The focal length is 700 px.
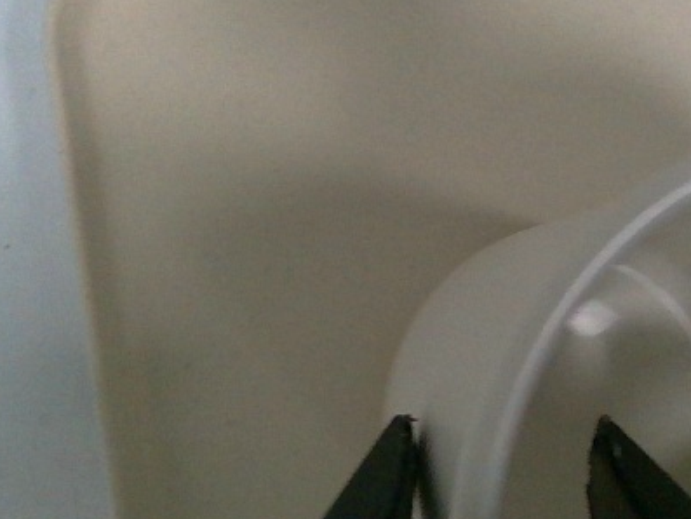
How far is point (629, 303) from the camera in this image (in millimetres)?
156

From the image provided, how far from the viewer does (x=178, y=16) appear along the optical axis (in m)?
0.18

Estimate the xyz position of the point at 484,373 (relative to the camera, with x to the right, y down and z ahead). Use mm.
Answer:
(16, 13, 80)

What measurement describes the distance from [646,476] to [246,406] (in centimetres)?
9.6

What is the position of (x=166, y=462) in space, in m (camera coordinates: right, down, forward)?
(-0.039, 0.044, 0.155)

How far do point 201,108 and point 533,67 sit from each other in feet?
0.27

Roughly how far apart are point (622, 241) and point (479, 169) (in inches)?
3.78

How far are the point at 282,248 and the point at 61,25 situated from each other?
3.00 inches

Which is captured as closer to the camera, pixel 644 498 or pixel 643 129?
pixel 644 498

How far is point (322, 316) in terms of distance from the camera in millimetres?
161

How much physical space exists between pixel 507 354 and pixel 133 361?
0.11 m

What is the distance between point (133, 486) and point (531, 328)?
11.1 cm

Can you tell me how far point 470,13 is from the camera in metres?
0.18

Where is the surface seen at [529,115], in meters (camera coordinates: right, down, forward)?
(0.046, -0.036, 0.171)

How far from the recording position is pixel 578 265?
74mm

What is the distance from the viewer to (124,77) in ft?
0.57

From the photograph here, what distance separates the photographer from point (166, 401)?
0.16 meters

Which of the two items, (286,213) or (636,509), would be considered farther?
(286,213)

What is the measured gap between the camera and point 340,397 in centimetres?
15.7

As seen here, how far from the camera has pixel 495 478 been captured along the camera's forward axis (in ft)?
0.24
